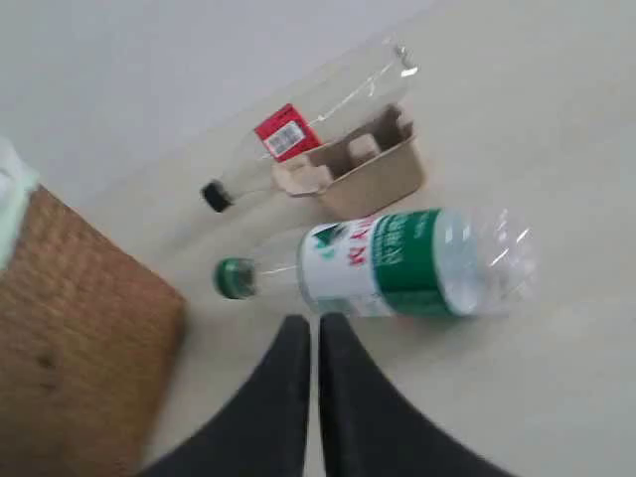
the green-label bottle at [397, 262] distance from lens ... 27 centimetres.
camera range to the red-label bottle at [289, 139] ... 46 centimetres.
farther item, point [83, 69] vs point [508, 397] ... Point [83, 69].
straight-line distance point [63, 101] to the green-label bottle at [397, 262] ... 59 centimetres.
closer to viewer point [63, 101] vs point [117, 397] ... Point [117, 397].
